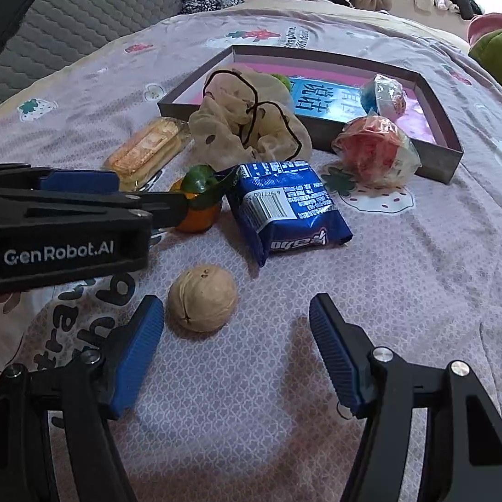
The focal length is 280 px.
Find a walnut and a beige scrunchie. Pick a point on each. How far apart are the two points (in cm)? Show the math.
Walnut: pixel (202, 297), depth ≈ 11.9 cm
Beige scrunchie: pixel (241, 125), depth ≈ 21.4 cm
Gap across the image ≈ 11.2 cm
Depth gap = 21.4 − 11.9 = 9.5 cm
Total distance = √(gap across the image² + depth gap²) = √(11.2² + 9.5²) = 14.7 cm
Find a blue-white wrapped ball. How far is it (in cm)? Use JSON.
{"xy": [384, 95], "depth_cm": 22.8}
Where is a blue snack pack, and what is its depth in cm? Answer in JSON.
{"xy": [287, 207], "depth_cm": 15.2}
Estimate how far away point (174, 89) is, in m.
0.28
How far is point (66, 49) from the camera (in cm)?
59.5
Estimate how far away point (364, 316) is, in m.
0.13
